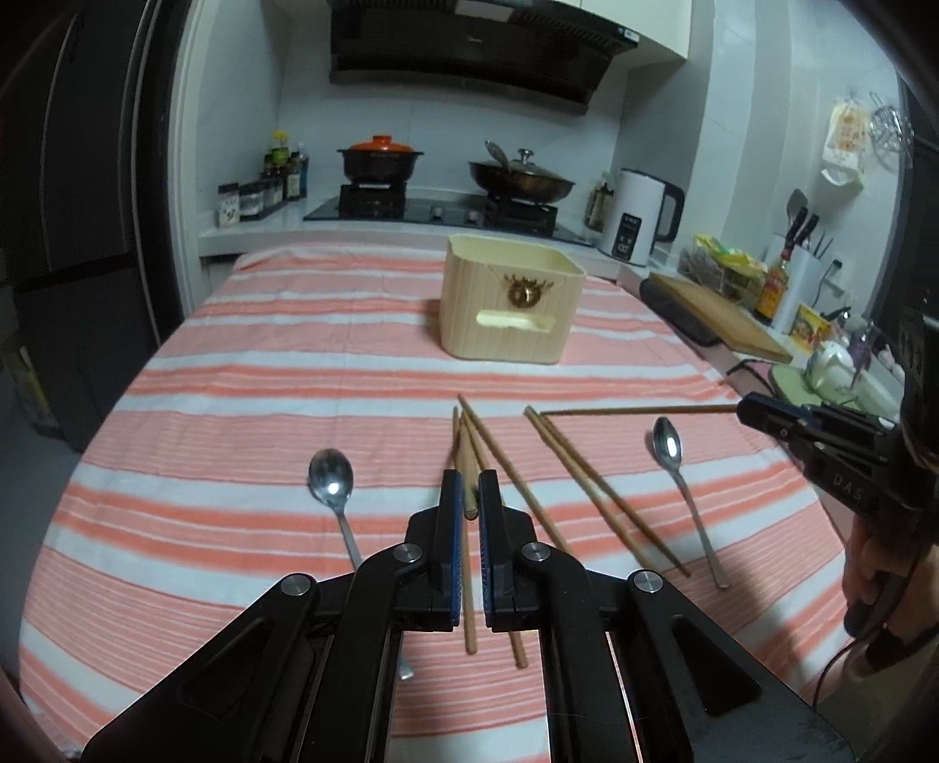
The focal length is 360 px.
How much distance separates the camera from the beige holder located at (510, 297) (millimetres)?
398 millimetres
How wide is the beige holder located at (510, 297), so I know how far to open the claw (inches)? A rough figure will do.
6 inches
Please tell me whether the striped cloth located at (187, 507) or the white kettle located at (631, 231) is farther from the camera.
the white kettle
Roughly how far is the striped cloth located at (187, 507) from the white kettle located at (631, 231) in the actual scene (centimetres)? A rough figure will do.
96 centimetres
